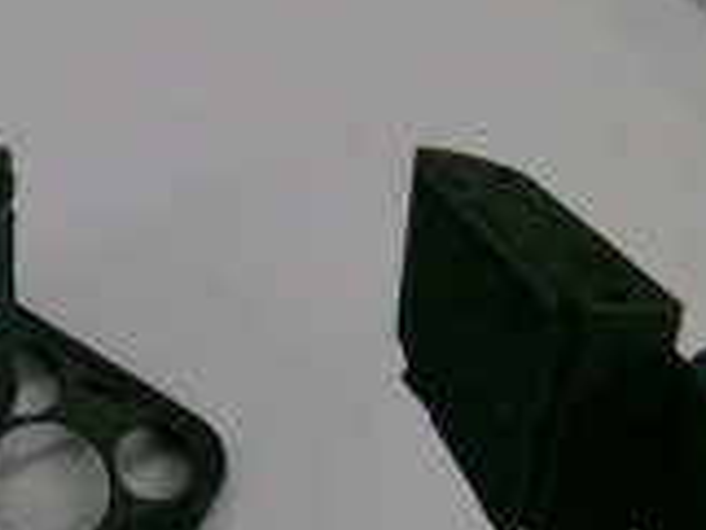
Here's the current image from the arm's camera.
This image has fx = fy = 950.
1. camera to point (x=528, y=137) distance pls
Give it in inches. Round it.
13 inches
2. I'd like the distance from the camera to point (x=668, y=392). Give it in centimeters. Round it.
9 centimeters
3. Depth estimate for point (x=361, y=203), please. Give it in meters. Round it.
0.28 meters
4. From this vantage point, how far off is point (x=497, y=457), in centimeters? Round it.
9 centimeters
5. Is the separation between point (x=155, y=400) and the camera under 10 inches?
yes
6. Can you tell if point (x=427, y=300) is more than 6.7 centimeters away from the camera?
yes
